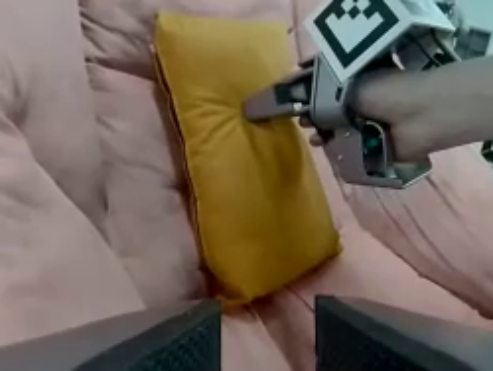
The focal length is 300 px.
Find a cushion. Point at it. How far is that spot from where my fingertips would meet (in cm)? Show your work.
Where the fingertips would meet: at (291, 288), depth ~ 11.0 cm
Cushion: at (245, 164), depth ~ 31.9 cm
Forward = object depth - fingertip depth = 31.9 - 11.0 = 20.9 cm
Right of the fingertips ~ -3.6 cm
Down from the fingertips ~ -3.8 cm
Total distance = sqrt(forward**2 + right**2 + down**2) = sqrt(20.9**2 + (-3.6)**2 + (-3.8)**2) = 21.5 cm
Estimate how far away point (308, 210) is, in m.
0.362
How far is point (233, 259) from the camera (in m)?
0.318
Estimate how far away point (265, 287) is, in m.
0.331
